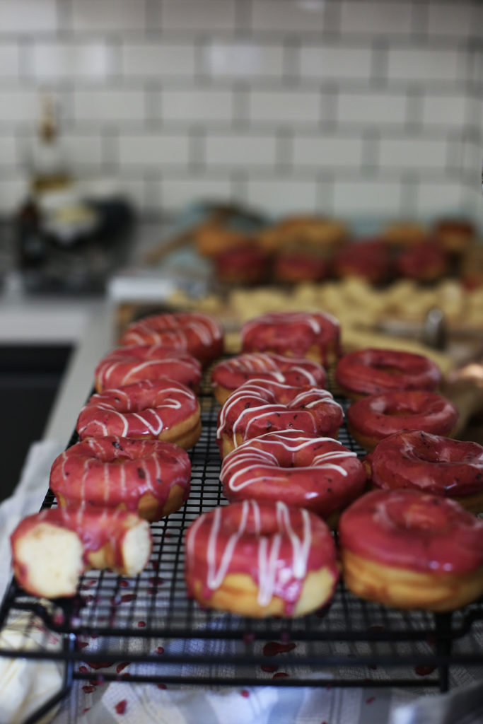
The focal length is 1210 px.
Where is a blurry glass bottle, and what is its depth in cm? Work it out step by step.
Location: (48, 153)
Edges: (47, 95), (49, 192)
Span in pixels = sqrt((49 - 47)^2 + (192 - 95)^2) = 97 px
Actual span: about 16.1 cm
Depth = focal length * actual span / span in pixels = 1210 * 16.1 / 97 = 200.8 cm
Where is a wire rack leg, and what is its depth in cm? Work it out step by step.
Location: (443, 646)
Edges: (443, 613), (444, 691)
Span in pixels = sqrt((444 - 443)^2 + (691 - 613)^2) = 78 px
Actual span: about 5.0 cm
Depth = focal length * actual span / span in pixels = 1210 * 5.0 / 78 = 77.6 cm
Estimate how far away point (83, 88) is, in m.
2.051
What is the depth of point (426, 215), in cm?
212.8
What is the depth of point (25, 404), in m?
1.650
